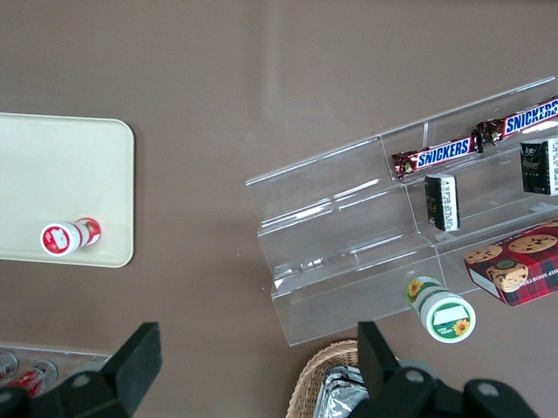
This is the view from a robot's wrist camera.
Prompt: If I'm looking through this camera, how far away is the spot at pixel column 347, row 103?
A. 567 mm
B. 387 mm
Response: A.

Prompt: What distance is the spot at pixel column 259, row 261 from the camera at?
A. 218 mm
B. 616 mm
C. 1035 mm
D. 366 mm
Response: B.

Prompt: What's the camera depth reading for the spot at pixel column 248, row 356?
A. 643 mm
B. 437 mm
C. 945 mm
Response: A.

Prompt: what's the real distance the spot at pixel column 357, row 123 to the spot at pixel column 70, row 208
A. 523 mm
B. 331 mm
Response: A.

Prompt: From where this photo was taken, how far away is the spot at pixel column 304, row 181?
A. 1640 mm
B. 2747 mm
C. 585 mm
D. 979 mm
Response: C.

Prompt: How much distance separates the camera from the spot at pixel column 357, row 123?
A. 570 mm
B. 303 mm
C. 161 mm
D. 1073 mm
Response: A.

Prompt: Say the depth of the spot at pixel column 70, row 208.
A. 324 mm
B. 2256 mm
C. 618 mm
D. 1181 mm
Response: C.

